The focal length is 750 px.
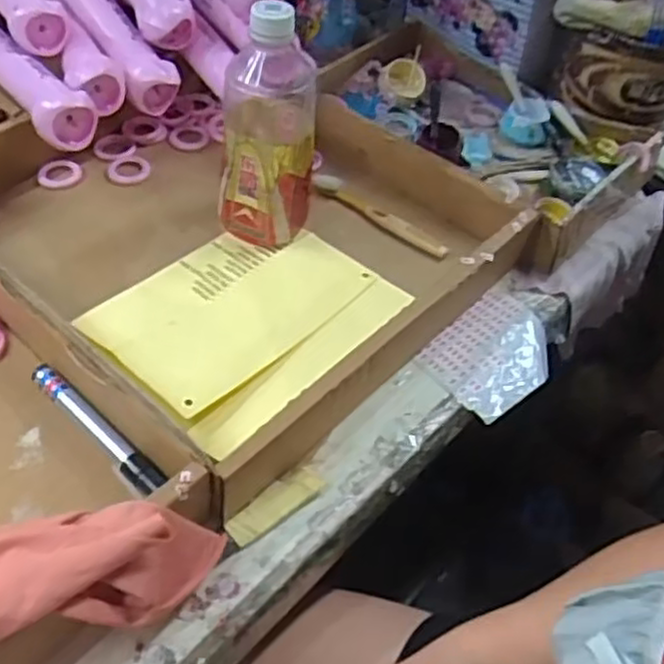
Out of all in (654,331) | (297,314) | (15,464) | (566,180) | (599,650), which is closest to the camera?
(599,650)

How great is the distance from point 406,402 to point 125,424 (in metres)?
0.193

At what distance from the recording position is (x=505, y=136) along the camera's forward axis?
2.450 ft

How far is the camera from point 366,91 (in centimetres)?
74.2

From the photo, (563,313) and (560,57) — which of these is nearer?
(563,313)

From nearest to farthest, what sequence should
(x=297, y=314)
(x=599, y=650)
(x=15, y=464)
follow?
(x=599, y=650), (x=15, y=464), (x=297, y=314)

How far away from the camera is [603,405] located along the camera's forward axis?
1.030m

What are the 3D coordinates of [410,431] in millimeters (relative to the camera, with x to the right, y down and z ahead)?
(53, 68, 519)

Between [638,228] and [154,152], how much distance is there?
441 millimetres

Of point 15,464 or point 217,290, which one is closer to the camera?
point 15,464

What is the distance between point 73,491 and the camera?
0.451 metres

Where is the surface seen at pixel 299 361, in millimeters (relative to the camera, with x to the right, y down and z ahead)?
(-23, 21, 533)

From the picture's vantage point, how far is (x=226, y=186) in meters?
0.584

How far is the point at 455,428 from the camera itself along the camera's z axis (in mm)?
538

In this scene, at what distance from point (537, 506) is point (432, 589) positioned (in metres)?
0.189

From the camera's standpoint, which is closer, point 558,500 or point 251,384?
point 251,384

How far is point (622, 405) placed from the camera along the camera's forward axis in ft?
3.355

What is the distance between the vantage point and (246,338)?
1.768 feet

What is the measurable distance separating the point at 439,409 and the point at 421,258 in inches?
5.57

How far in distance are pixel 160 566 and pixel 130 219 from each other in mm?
317

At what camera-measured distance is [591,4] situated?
67.3cm

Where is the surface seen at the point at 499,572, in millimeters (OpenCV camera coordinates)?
(236, 340, 1084)

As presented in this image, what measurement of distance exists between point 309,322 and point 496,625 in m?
0.252
